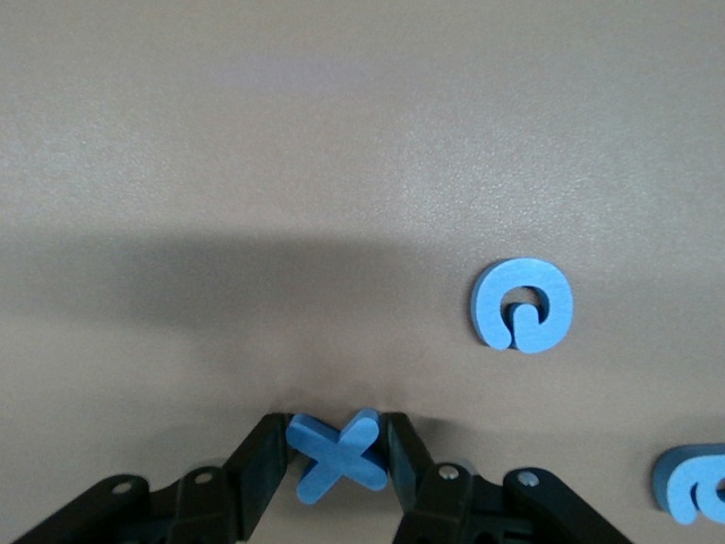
What distance separates the spot at (52, 524) from the camera? (Unit: inches) Answer in a sentence.
=> The depth of the spot at (52, 524) is 3.8 inches.
Does the spot at (551, 253) fall at a range of less than 10 inches from the camera? Yes or no?
=> yes
In three-dimensional space, how far apart are the spot at (326, 323) and the spot at (551, 253)? (Unit: inches) Answer in a sentence.
=> Measured in 3D, the distance from the spot at (326, 323) to the spot at (551, 253) is 3.0 inches.
What depth would a depth sensor at the camera report for the spot at (445, 66)? (Unit: inches) Answer in a sentence.
=> Relative to the camera, the spot at (445, 66) sits at a depth of 5.5 inches.
What's the distance from my viewpoint to the spot at (552, 252)? (Unit: inches) Answer in a sentence.
=> From the lens, the spot at (552, 252) is about 5.6 inches away.
How far off is the spot at (673, 516) from whoever took this picture? (Unit: inches) Answer in a sentence.
=> Seen from the camera, the spot at (673, 516) lies at a depth of 5.6 inches.
Need depth of the spot at (326, 323) from the camera. (Unit: inches) Answer in a sentence.
=> The camera sees the spot at (326, 323) at a depth of 5.8 inches.
